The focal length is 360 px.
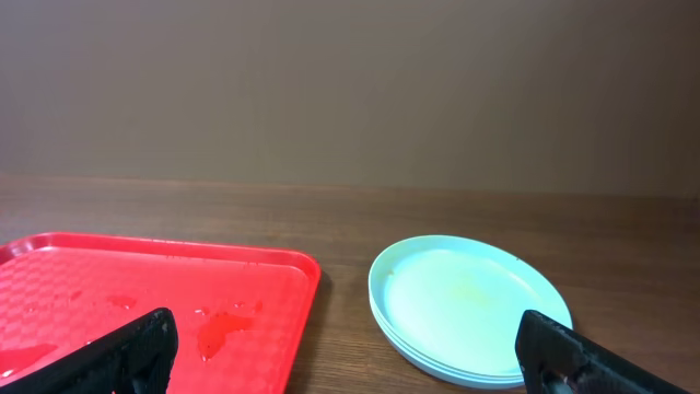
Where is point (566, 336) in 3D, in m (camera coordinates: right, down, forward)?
(0.047, 0.030, 0.075)

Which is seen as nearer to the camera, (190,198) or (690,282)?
(690,282)

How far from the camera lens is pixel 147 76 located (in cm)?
58.7

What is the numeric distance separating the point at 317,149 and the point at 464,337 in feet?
1.293

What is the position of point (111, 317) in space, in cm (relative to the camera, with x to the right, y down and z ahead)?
(-23.0, 11.9, 34.3)

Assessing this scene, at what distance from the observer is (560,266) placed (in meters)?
0.417

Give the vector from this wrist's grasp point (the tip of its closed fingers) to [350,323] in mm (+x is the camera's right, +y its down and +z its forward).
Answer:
(4, 86, 241)

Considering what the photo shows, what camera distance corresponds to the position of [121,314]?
348 millimetres

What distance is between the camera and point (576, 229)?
0.497 m

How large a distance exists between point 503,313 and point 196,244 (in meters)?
0.355

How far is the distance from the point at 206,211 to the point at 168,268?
0.148 m

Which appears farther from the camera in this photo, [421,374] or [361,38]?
[361,38]

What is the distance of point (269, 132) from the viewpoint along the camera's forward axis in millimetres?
609

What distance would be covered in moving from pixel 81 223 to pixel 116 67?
0.264 metres

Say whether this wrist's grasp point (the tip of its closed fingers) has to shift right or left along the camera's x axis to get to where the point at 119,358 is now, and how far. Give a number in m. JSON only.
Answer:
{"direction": "left", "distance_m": 0.046}

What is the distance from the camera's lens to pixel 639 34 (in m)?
0.495

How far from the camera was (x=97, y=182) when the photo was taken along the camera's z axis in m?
0.660

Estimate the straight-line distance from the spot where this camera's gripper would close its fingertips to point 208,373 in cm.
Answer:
24.7

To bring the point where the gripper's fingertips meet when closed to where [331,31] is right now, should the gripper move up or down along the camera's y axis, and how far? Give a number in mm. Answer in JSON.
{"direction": "up", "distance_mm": 281}

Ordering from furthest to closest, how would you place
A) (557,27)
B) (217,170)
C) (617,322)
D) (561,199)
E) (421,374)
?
(217,170) → (561,199) → (557,27) → (617,322) → (421,374)

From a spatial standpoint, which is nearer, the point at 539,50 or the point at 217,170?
the point at 539,50

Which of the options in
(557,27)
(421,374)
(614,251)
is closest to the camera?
(421,374)

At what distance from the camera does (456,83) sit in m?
0.545

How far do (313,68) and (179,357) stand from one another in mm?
432

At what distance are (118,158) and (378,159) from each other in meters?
0.487

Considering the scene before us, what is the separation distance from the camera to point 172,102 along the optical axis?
23.75 inches

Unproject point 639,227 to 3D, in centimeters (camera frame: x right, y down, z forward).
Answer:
(41.6, 4.5, 49.9)
